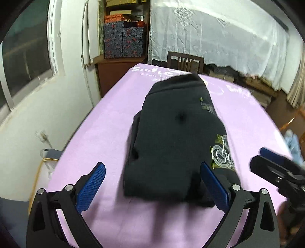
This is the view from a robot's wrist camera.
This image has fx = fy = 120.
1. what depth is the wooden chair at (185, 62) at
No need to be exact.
roughly 35 inches
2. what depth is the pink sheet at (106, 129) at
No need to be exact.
roughly 11 inches
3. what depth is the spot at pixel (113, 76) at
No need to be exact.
roughly 49 inches
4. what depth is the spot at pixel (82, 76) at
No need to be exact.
roughly 40 inches
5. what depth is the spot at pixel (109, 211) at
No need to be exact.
roughly 6 inches
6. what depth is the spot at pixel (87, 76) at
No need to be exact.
roughly 42 inches
